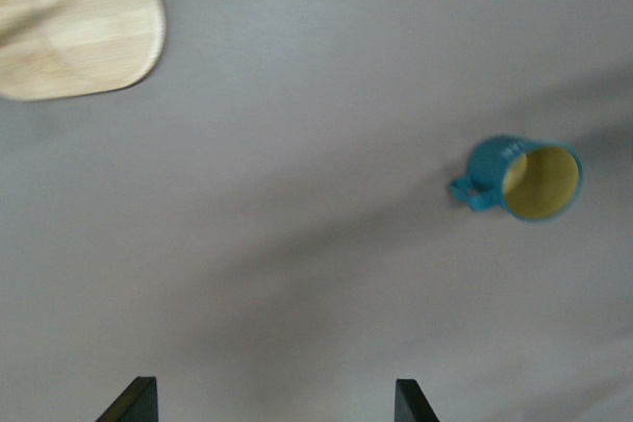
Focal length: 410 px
Question: Current distance from fingertips to the rack at (72, 38)?
Answer: around 43.8 centimetres

Question: In the camera on the hand, the cup at (523, 177) is how much up or down from the gripper center line?
Answer: 10.0 centimetres up

Question: how far forward along the gripper's axis is the cup at (523, 177) relative to the finger tips
Answer: around 31.6 centimetres

Question: State whether the cup at (523, 177) appears left or right of the gripper.
Answer: right

